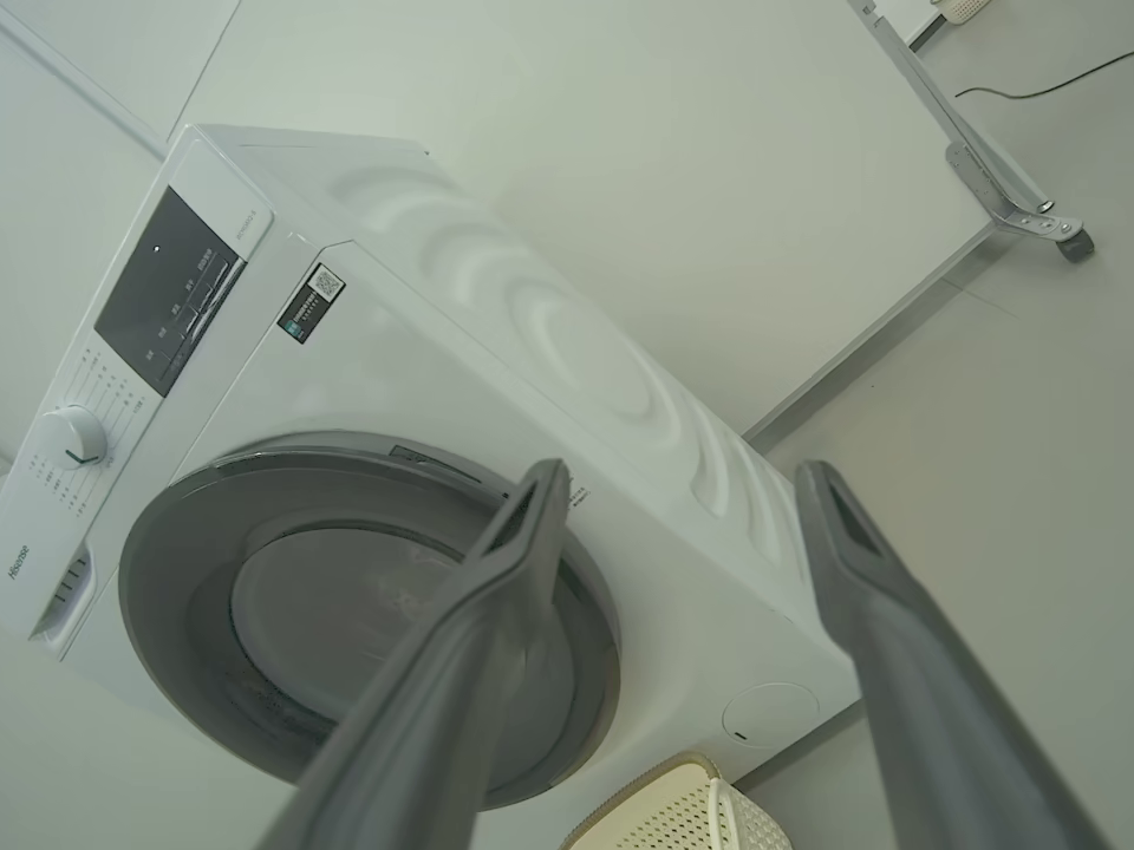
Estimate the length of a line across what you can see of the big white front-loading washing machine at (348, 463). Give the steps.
True size ~ 72.4 cm
Endpoints: (81, 325), (832, 713)
Apparent size = sqrt((832 - 81)**2 + (713 - 325)**2) = 845 px
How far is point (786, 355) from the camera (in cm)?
97.2
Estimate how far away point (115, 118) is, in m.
0.775
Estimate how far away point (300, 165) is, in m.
0.444
